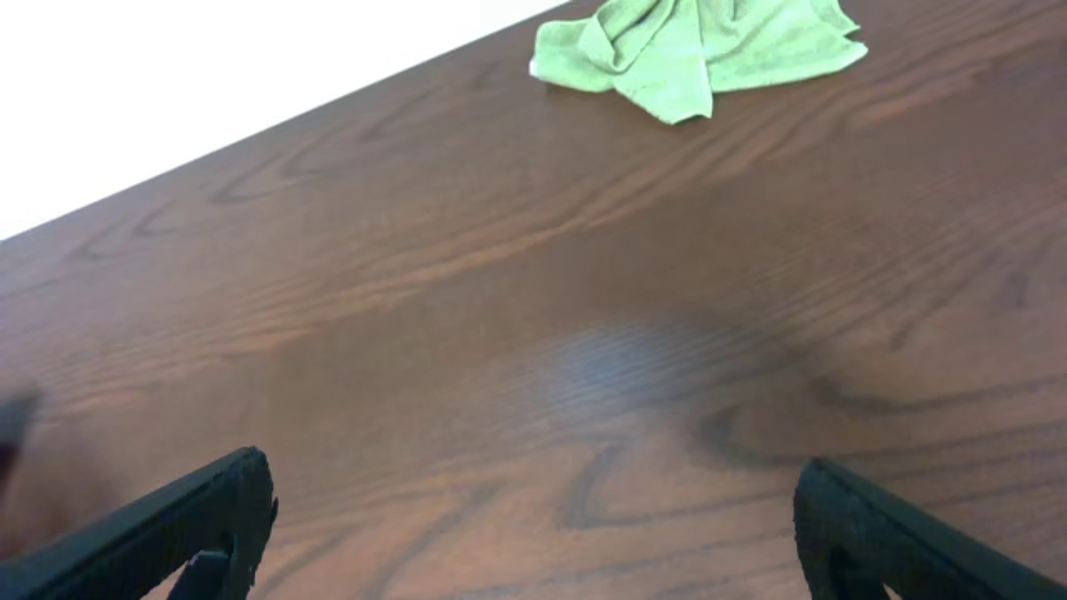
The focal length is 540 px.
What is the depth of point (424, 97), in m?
0.62
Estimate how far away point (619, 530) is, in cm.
31.8
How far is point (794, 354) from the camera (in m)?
0.34
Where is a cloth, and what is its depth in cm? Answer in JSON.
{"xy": [664, 50], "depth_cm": 48.9}
